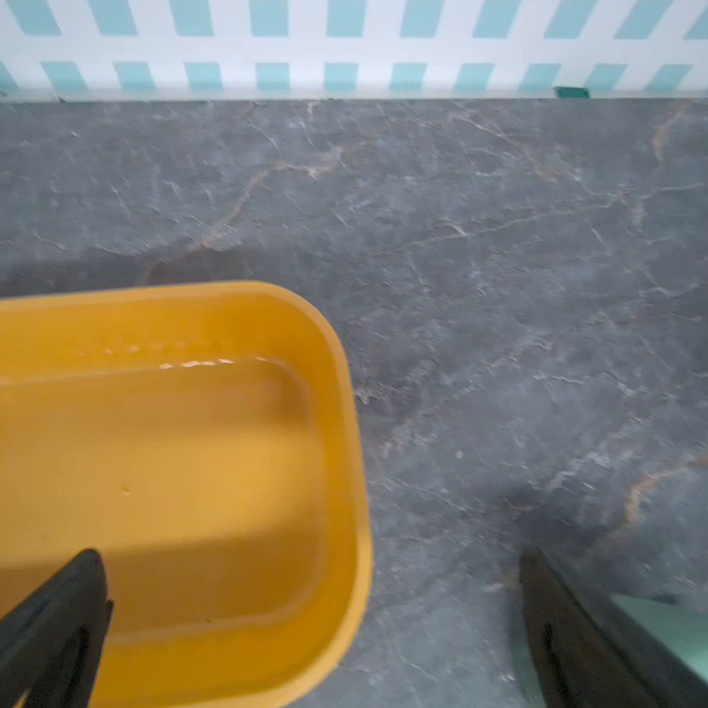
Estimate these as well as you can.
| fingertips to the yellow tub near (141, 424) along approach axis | 13.6 centimeters. |
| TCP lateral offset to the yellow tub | Left by 9.7 centimeters. |
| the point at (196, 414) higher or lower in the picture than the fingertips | Higher. |
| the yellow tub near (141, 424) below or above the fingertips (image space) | Above. |
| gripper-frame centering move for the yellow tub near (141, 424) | Left by 9.7 centimeters; down by 6.4 centimeters. |
